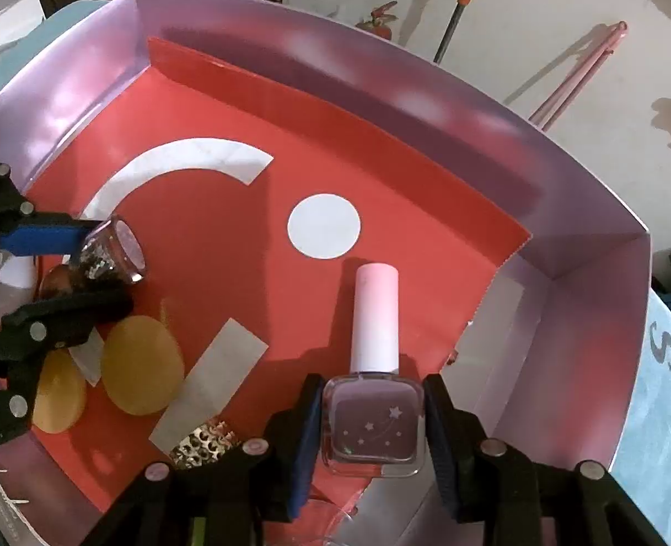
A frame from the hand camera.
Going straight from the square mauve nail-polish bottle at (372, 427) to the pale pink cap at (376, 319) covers 3.9 centimeters.
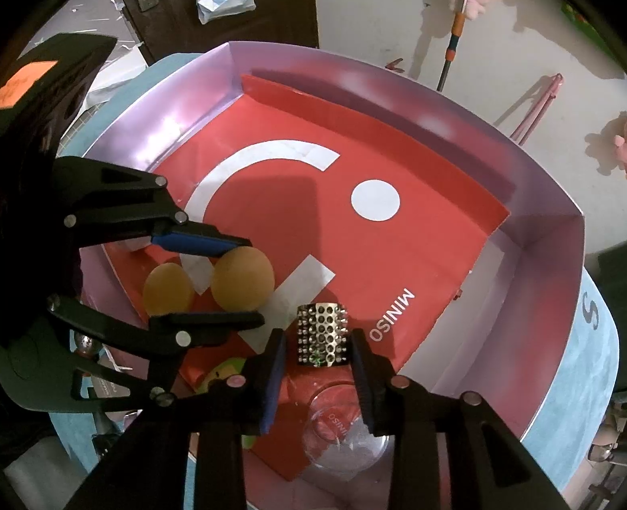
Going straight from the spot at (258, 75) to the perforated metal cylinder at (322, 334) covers 22.6 centimeters.
